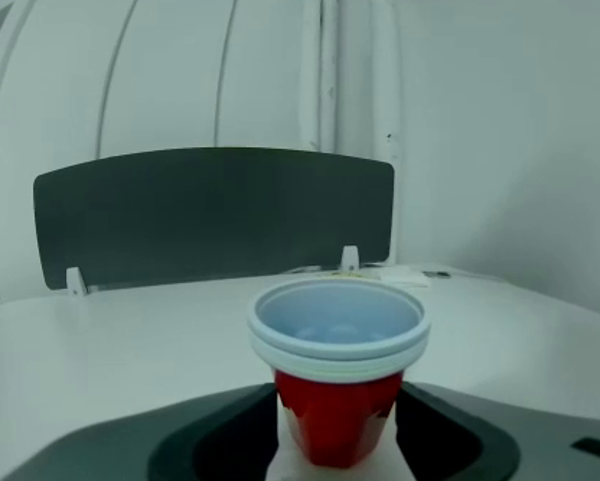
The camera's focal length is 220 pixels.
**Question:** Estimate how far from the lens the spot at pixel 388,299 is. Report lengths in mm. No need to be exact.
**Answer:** 90 millimetres or so.

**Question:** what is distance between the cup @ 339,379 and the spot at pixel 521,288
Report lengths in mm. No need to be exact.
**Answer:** ~603 millimetres

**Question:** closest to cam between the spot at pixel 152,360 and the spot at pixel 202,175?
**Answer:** The spot at pixel 152,360 is in front.

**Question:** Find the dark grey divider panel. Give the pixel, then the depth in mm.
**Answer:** 209,214, 419 millimetres

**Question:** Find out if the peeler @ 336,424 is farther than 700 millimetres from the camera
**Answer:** The camera can't see the peeler from here.

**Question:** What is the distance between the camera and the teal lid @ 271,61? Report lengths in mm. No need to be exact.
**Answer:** There isn't a teal lid in this view.

